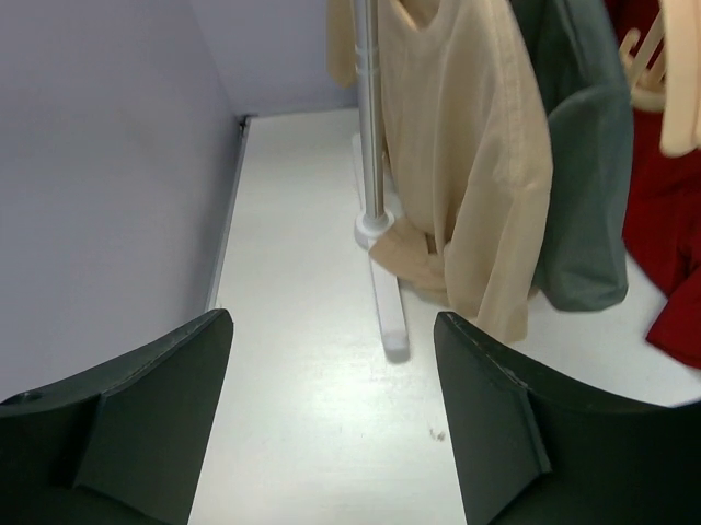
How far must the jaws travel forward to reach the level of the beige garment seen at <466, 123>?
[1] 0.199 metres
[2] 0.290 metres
[1]
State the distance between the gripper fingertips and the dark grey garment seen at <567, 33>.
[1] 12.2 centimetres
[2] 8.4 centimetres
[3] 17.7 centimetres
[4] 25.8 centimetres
[4]
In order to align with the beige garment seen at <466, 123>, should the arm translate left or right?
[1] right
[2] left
[1]
